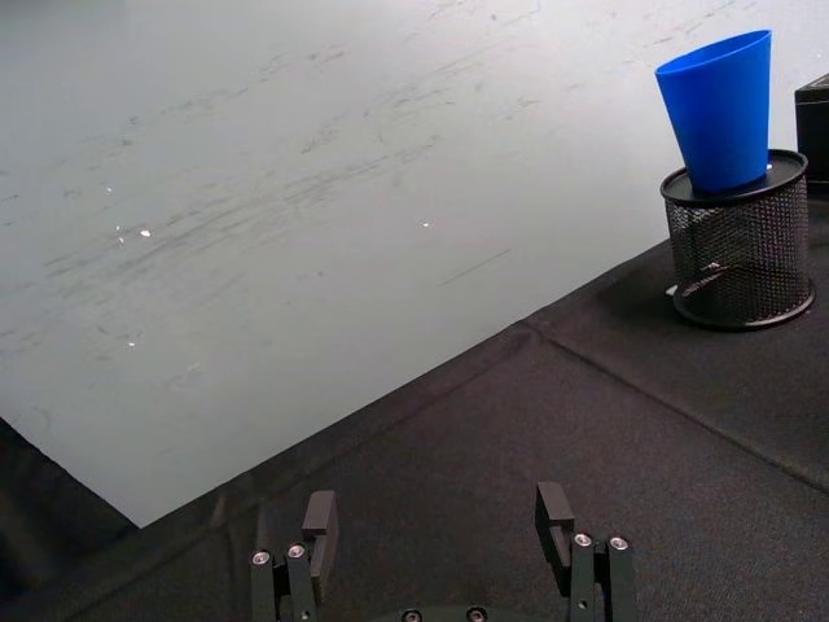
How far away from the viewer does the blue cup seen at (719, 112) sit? 30.2 centimetres
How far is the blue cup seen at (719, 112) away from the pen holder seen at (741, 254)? 9.1 centimetres
